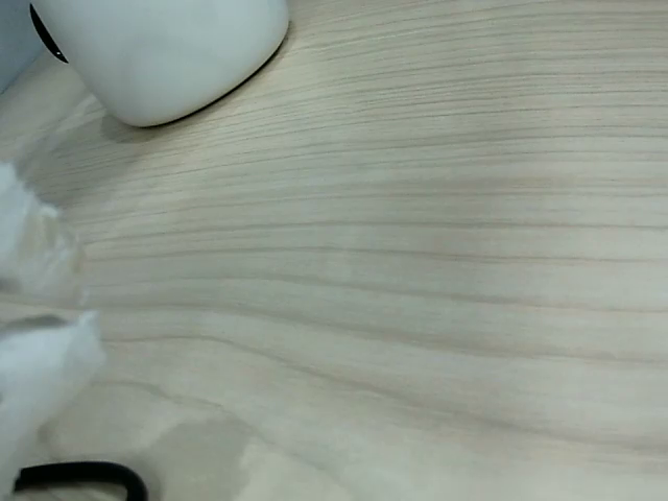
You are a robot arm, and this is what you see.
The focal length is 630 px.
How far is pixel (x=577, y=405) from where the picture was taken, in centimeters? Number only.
8.4

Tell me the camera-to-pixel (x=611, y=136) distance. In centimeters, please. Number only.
11.7

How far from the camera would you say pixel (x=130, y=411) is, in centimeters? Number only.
11.8

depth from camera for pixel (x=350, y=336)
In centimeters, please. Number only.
11.0

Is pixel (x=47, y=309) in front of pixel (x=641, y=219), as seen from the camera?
No

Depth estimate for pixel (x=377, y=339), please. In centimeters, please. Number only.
10.7

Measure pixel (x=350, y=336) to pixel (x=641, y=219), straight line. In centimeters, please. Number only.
5.7

